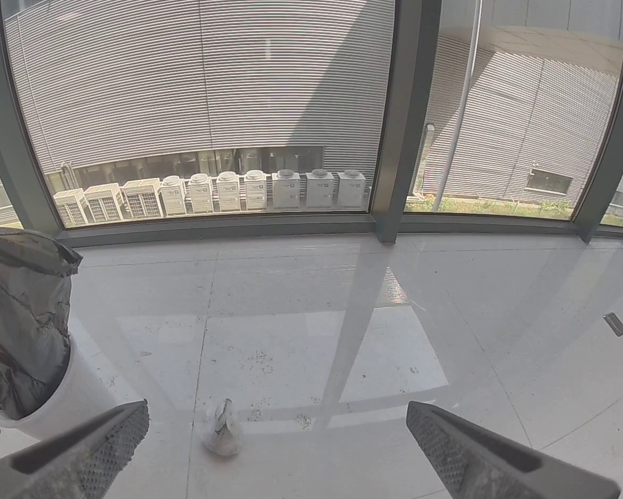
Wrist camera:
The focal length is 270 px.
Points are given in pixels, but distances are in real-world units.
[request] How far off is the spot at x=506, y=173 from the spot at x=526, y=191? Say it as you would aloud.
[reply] Twenty centimetres
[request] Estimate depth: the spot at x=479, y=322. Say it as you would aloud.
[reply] Seventy-eight centimetres
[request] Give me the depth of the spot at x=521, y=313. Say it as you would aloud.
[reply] Eighty-two centimetres
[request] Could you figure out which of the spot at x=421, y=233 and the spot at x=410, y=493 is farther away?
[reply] The spot at x=421, y=233
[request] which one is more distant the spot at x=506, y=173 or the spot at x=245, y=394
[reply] The spot at x=506, y=173
